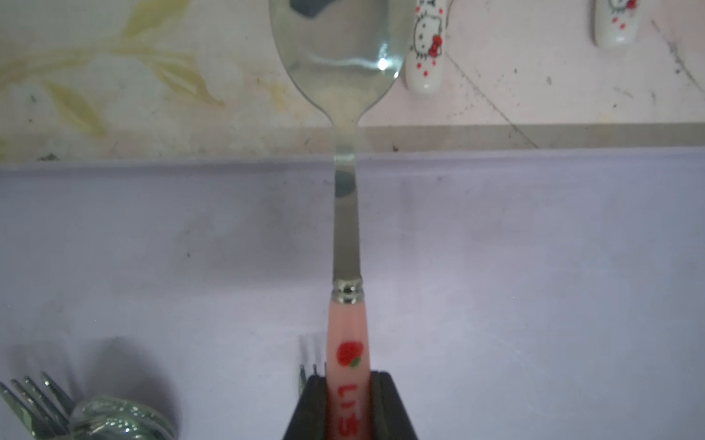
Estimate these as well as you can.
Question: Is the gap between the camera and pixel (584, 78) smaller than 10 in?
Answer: Yes.

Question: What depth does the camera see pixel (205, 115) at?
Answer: Roughly 12.9 cm.

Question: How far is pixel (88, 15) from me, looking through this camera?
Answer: Roughly 11.9 cm.

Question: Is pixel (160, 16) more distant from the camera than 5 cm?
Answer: Yes.

